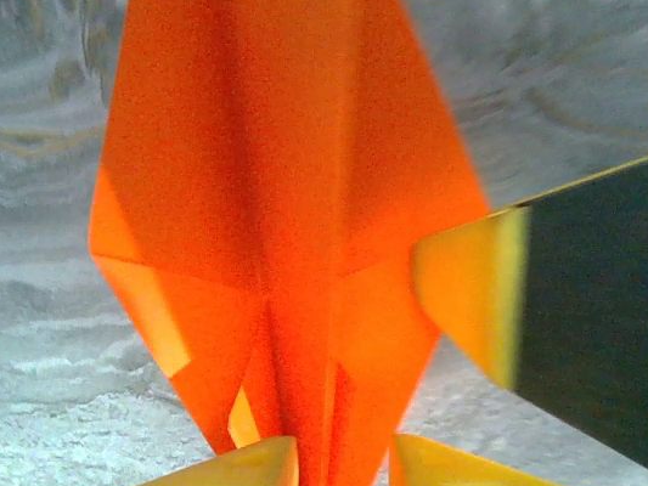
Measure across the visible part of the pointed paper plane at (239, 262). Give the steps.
True size ≈ 7.7 cm
Edges: (90, 236), (412, 293)
Apparent size = √((412 − 90)² + (293 − 236)²) = 327 px
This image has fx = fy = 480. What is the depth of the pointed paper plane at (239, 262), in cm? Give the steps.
Distance = focal length × true size / apparent size = 480 × 7.7 / 327 = 11.3 cm
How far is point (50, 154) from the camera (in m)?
0.117
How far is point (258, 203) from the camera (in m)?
0.119
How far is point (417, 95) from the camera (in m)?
0.119
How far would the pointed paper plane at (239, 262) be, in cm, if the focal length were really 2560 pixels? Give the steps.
Distance = focal length × true size / apparent size = 2560 × 7.7 / 327 = 60.3 cm
